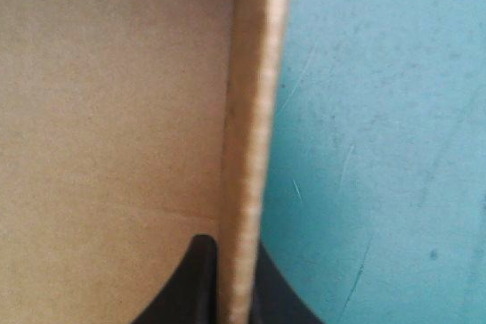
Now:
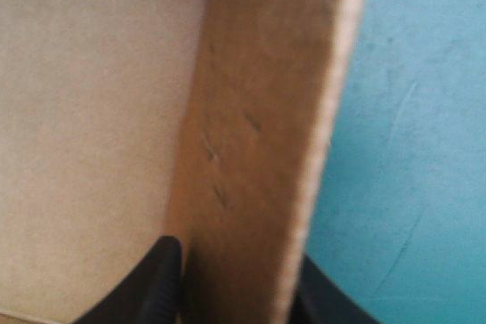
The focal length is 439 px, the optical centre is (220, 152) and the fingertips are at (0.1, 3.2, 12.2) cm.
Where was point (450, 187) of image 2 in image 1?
[388, 220]
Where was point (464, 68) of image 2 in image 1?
[385, 134]
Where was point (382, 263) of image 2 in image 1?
[346, 284]
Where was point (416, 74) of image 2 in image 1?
[353, 139]
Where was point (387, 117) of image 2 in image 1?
[337, 170]
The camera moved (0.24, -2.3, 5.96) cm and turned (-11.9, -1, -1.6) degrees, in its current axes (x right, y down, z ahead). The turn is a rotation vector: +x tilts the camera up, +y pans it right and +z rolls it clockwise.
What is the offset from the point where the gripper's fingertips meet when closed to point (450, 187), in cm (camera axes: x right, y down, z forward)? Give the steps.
Same point in image 1: (388, 220)
Lens distortion: small
With the camera's turn undone = (388, 220) rotated by (11.9, 1, 1.6) degrees = (394, 133)
Shift in x = 394 - 450 = -56 px
Pixels from centre = 394 - 220 = 174 px
Depth = (focal length * move right - pixels from centre * move ahead) / shift = (439 * 0.24 - 174 * 5.96) / (-56) = (105.36 - 1037.04) / (-56) = -931.68 / (-56) = 16.6 cm
Right of the camera = (x - centre x) * depth / focal length = (450 - 220) * 16.6 / 439 = 8.7 cm
Down from the camera = (y - centre y) * depth / focal length = (187 - 152) * 16.6 / 439 = 1.3 cm
From the fingertips = (right, down, depth) - fingertips = (8.7, 1.3, 16.6) - (0.1, 3.2, 12.2) = (8.6, -1.9, 4.4) cm
Would closing now pinch that exact spot? no
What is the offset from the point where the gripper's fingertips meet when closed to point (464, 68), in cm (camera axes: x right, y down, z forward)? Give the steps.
Same point in image 1: (385, 134)
Lens distortion: small
With the camera's turn undone = (385, 134) rotated by (11.9, 1, 1.6) degrees = (401, 45)
Shift in x = 401 - 464 = -63 px
Pixels from centre = 401 - 220 = 181 px
Depth = (focal length * move right - pixels from centre * move ahead) / shift = (439 * 0.24 - 181 * 5.96) / (-63) = (105.36 - 1078.76) / (-63) = -973.4 / (-63) = 15.5 cm
Right of the camera = (x - centre x) * depth / focal length = (464 - 220) * 15.5 / 439 = 8.6 cm
Down from the camera = (y - centre y) * depth / focal length = (68 - 152) * 15.5 / 439 = -3.0 cm
From the fingertips = (right, down, depth) - fingertips = (8.6, -3.0, 15.5) - (0.1, 3.2, 12.2) = (8.5, -6.2, 3.3) cm
Would closing now pinch that exact spot? no
